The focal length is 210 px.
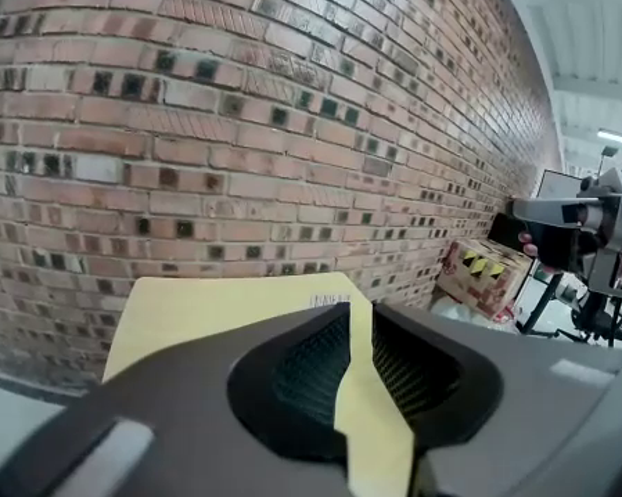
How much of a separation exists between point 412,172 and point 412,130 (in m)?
0.157

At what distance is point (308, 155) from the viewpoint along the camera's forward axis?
513 millimetres

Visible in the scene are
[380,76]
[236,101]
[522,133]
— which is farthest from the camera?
[522,133]

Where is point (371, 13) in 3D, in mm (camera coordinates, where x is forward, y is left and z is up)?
(335, -131, 643)

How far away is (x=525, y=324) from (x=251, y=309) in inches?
83.97

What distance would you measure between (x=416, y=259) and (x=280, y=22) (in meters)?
1.051

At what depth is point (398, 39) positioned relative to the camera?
39.4 centimetres

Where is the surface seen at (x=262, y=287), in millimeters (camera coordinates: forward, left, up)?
(594, 134, -108)

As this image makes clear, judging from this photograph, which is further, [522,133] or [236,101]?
[522,133]

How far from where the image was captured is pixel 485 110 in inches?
26.13

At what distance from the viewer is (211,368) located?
6.0 cm

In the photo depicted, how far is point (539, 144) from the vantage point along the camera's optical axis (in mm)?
1193

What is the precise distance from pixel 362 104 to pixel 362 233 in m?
0.426

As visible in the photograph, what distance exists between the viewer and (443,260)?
1104 millimetres

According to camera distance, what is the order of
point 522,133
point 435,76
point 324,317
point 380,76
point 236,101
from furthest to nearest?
point 522,133 > point 435,76 > point 380,76 > point 236,101 > point 324,317

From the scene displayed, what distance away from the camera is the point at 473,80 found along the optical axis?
0.551 meters

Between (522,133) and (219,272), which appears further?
(522,133)

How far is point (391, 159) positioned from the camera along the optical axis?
61.3cm

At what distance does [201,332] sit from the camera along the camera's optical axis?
0.419 meters

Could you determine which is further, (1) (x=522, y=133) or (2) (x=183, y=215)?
(1) (x=522, y=133)

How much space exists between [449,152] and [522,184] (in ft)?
5.221

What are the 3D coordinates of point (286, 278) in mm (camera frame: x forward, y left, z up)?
(650, 76, -92)

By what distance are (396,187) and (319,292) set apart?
451mm
